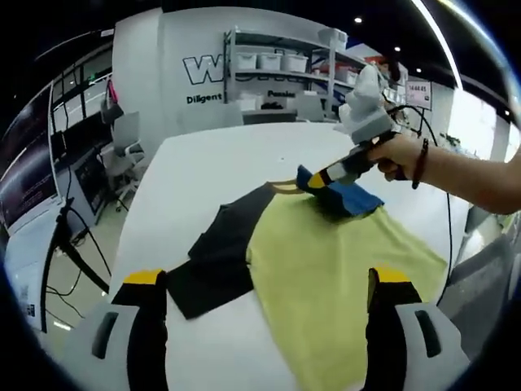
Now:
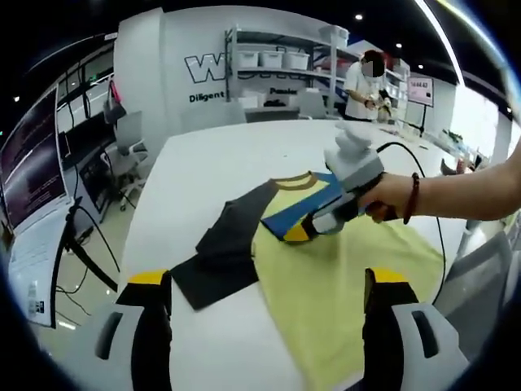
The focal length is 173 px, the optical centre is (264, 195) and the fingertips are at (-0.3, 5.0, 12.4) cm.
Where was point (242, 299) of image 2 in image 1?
[237, 308]
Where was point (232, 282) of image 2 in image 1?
[227, 290]
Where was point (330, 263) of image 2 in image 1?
[329, 269]
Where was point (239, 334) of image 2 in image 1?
[235, 344]
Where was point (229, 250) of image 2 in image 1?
[224, 256]
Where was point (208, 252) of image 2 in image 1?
[202, 258]
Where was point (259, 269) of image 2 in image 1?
[255, 277]
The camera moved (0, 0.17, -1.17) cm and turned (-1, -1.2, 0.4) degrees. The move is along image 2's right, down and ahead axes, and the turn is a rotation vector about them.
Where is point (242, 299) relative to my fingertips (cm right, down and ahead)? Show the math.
In image 1: (237, 308)
Lens distortion: too large to triangulate
Depth by eye: about 20.6 cm
Right of the camera: about -3.1 cm
Down from the camera: about 14.3 cm
Offset = (right, down, depth) - fingertips = (-3.1, 14.3, 20.6) - (-0.3, 5.0, 12.4) = (-2.8, 9.3, 8.2) cm
Is that point where the fingertips would close? no
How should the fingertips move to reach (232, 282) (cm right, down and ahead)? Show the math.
In image 1: (227, 290)
Lens distortion: too large to triangulate
Depth by eye: about 22.7 cm
Right of the camera: about -4.7 cm
Down from the camera: about 12.6 cm
Offset = (right, down, depth) - fingertips = (-4.7, 12.6, 22.7) - (-0.3, 5.0, 12.4) = (-4.4, 7.6, 10.3) cm
Is that point where the fingertips would close? no
